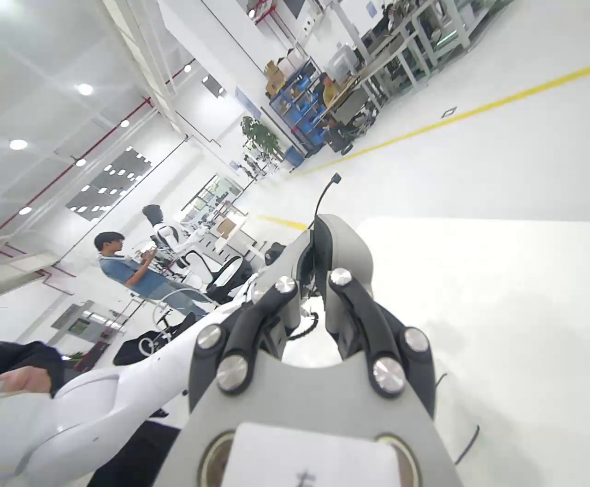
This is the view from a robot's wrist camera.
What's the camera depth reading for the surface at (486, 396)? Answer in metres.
0.25 meters
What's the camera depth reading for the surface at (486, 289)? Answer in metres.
0.32 meters
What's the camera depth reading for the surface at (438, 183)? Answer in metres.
1.55 meters
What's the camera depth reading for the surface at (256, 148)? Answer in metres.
5.78 meters
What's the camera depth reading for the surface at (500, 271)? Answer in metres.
0.33 meters
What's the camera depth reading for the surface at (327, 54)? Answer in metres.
4.47 meters
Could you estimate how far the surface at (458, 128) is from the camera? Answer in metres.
1.80 meters
